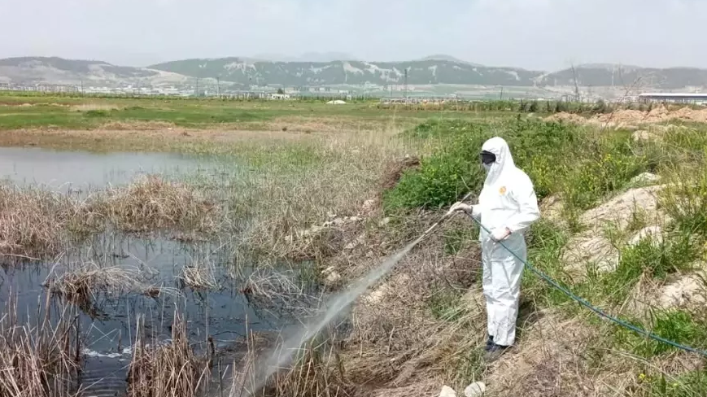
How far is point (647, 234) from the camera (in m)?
7.562
